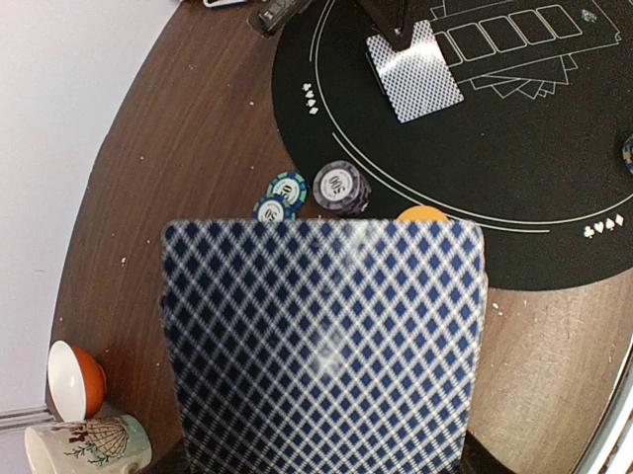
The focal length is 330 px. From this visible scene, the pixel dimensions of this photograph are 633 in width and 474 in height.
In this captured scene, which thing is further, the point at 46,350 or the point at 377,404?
the point at 46,350

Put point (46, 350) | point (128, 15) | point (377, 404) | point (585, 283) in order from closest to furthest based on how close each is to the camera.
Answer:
point (377, 404) → point (585, 283) → point (128, 15) → point (46, 350)

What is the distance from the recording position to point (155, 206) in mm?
363

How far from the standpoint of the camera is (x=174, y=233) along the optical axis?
5.6 centimetres

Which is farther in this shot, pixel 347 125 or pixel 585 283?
pixel 347 125

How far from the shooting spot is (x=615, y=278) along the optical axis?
0.625 ft

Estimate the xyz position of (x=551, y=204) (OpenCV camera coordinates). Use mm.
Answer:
(175, -32, 216)

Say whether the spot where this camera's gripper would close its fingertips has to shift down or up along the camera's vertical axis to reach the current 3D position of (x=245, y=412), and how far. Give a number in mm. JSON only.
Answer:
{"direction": "up", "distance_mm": 20}

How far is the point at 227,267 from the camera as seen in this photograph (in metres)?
0.057

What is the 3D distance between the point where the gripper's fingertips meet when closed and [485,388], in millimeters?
180

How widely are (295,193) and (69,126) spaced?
0.408 meters

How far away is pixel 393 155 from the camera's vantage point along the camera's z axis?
26.8 centimetres

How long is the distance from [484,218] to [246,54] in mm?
327

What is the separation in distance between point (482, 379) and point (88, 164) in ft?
1.968

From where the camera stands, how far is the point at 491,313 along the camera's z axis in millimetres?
225

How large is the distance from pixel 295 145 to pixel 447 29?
0.195 metres

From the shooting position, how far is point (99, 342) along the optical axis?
0.375m

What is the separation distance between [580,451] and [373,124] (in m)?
0.332

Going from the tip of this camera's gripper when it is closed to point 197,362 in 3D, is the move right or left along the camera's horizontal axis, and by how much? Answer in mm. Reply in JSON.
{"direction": "left", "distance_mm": 26}

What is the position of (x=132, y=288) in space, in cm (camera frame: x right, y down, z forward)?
(-23.8, 5.2, 35.9)

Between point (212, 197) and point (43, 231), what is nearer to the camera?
point (212, 197)

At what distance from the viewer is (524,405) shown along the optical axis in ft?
0.666

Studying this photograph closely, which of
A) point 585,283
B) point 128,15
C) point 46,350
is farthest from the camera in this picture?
point 46,350

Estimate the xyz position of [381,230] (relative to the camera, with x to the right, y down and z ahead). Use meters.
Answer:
(0.010, -0.003, 0.058)

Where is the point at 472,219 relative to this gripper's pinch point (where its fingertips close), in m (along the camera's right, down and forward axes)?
(0.111, -0.073, 0.144)

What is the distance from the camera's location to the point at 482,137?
0.797 ft

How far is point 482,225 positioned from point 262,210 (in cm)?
18.7
